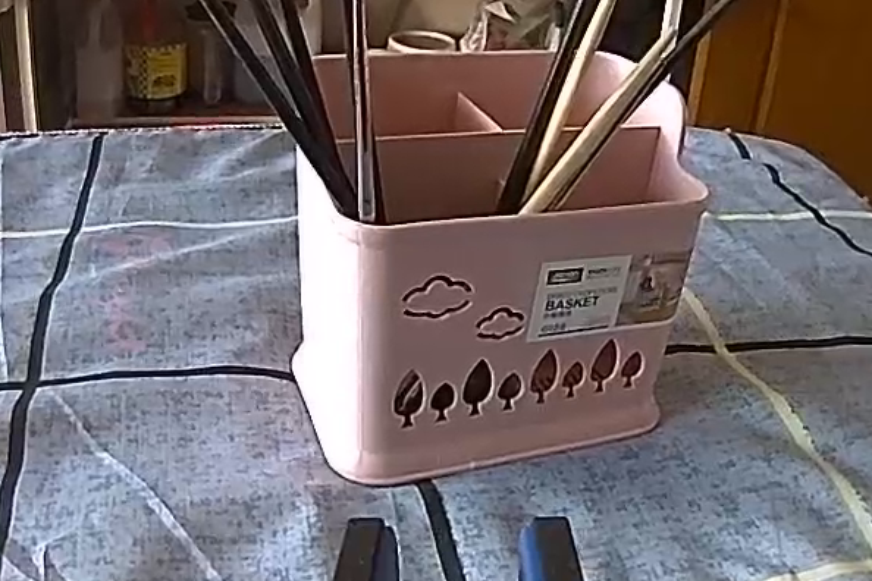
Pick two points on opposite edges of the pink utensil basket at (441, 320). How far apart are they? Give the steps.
Actual size ≈ 17.5 cm
Edges: (494, 463), (506, 52)
Size in the image = √((506 − 494)² + (463 − 52)²) = 411 px
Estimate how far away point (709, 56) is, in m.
1.538
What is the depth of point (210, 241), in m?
0.489
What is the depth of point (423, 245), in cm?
30.1
